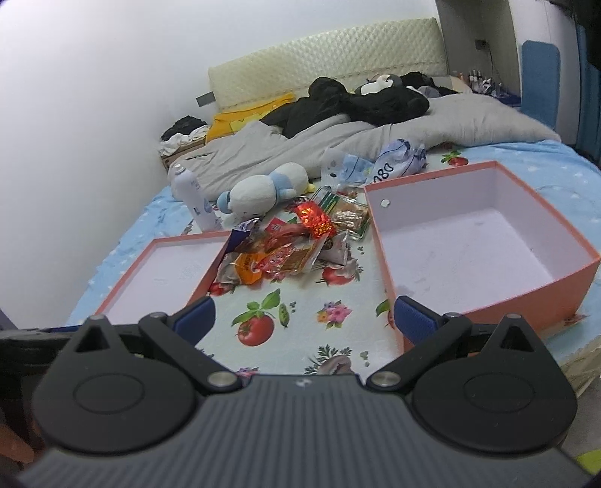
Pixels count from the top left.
- In this wrist-camera shot, is the plush toy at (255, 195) to the right or the left of the pink box at (470, 241)?
a) left b) right
- a
- Is the plush toy thinner than 200 mm in width?
a) Yes b) No
- a
- depth check: moving the plush toy to the pink box at (470, 241), does it go closer to the camera or farther from it?
a) closer b) farther
- a
